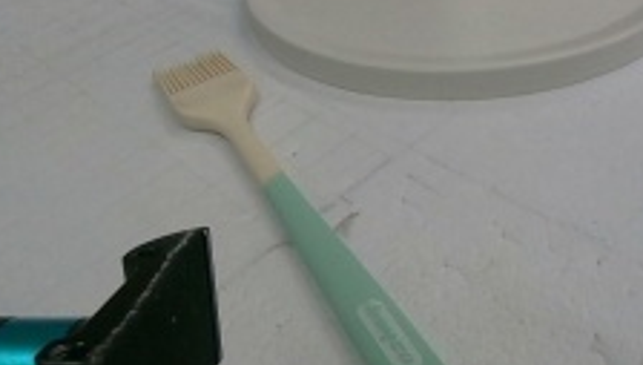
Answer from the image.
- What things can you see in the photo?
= There is a brush with a green handle, part of a round pale object, and a black gripper part with a teal piece beside it.
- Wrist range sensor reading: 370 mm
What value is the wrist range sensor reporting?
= The wrist range sensor reports 370 mm.
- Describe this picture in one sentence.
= A brush with cream bristles and a mint green handle lies on a scuffed white surface, near the edge of a round pale object, with a black gripper part at the lower left.
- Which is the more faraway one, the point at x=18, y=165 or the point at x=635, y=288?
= point at x=18, y=165
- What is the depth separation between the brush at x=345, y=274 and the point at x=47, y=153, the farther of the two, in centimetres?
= 7.5
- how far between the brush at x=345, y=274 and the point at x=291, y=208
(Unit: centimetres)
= 3.2
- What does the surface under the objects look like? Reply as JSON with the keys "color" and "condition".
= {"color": "white", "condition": "scuffed and marked"}
